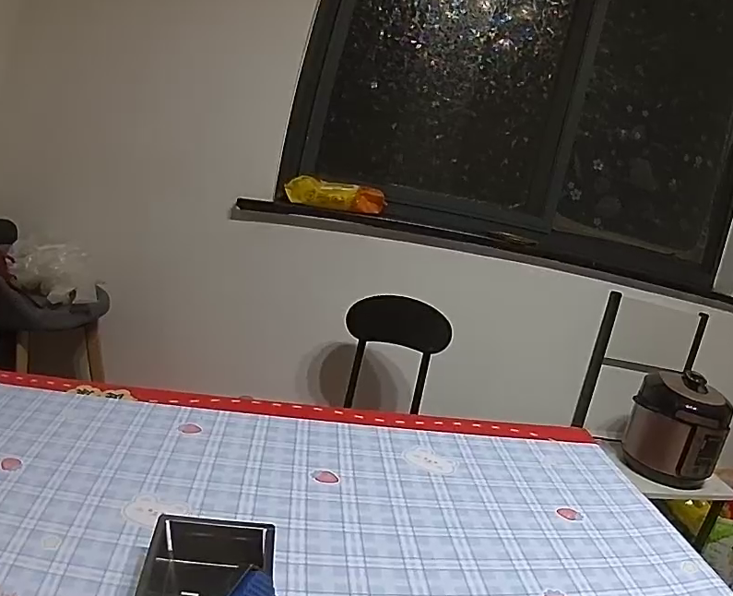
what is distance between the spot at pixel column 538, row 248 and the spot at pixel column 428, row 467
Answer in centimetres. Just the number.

100.0

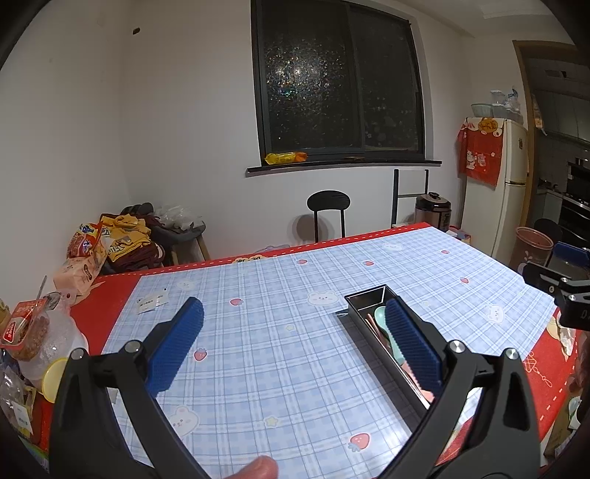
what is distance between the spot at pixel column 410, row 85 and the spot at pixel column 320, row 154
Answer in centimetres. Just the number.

109.3

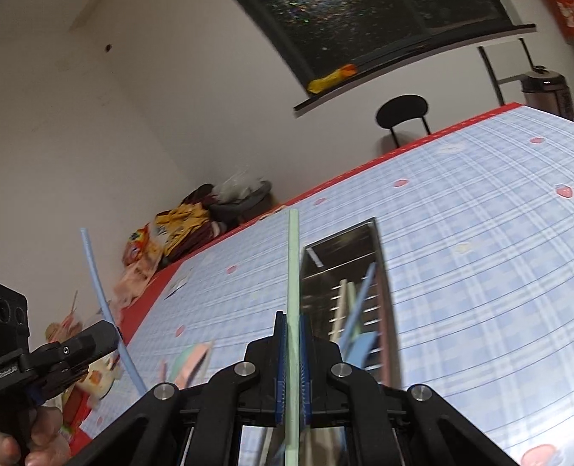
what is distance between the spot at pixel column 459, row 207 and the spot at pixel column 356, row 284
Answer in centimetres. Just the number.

16.2

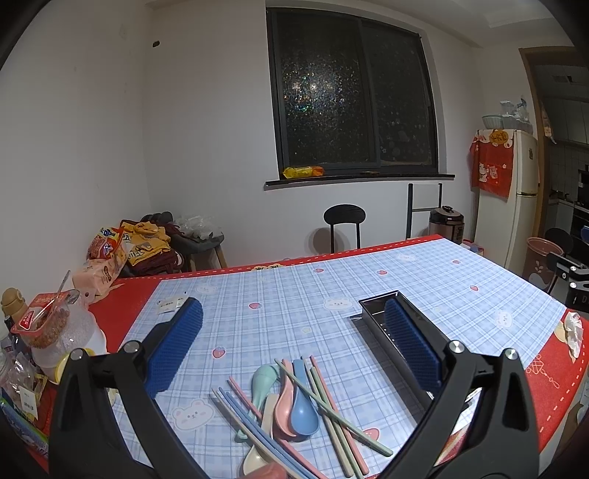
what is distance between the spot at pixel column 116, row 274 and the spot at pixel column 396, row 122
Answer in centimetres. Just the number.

199.8

